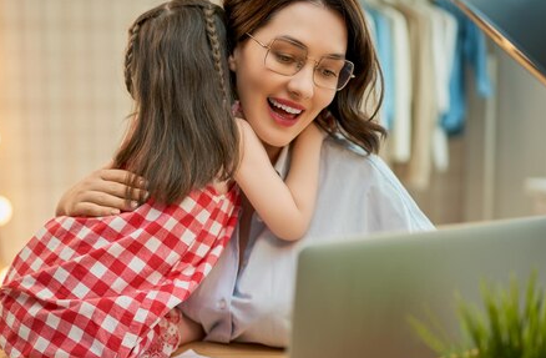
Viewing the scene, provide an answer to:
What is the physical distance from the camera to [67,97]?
3706 millimetres

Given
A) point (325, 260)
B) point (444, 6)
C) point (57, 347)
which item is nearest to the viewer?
point (325, 260)

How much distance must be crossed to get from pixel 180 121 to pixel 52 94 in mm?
2528

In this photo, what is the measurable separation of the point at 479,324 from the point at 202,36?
2.68 ft

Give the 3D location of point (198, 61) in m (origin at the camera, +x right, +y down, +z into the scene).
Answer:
(-0.12, -0.19, 1.36)

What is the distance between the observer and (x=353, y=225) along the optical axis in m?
1.49

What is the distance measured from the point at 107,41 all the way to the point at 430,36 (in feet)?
4.67

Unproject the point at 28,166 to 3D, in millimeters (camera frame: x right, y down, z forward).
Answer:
(-1087, -55, 3688)

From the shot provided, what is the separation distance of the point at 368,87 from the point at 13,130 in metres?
2.41

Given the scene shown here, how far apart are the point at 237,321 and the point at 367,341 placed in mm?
602

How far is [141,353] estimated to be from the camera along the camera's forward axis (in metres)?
1.23

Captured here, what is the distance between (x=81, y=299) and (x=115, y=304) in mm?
51

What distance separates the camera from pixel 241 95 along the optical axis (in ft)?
4.83

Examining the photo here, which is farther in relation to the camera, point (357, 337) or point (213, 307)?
point (213, 307)

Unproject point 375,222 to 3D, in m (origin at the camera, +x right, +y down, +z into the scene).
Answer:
(0.19, 0.08, 1.51)

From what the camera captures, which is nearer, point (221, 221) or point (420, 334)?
point (420, 334)

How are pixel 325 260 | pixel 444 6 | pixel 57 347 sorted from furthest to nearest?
pixel 444 6, pixel 57 347, pixel 325 260

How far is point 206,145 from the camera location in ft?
4.32

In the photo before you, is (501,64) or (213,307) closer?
(213,307)

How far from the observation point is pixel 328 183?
151 centimetres

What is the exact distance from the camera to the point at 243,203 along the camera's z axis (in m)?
1.51

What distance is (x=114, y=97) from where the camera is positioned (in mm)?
3747

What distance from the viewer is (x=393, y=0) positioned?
12.1ft
